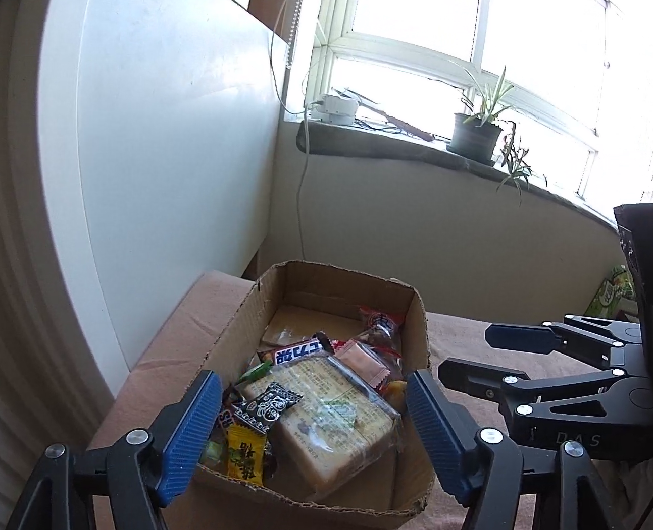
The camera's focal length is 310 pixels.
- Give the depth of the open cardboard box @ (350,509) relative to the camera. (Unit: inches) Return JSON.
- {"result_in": 5.1}
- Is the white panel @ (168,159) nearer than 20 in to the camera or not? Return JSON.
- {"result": true}
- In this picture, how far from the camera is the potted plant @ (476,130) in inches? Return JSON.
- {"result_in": 27.2}
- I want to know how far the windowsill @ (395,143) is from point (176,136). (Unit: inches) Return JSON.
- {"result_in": 22.0}
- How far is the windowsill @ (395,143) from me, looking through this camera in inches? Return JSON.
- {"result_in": 27.8}
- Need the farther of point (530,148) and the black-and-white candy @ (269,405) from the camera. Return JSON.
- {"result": "point (530,148)"}
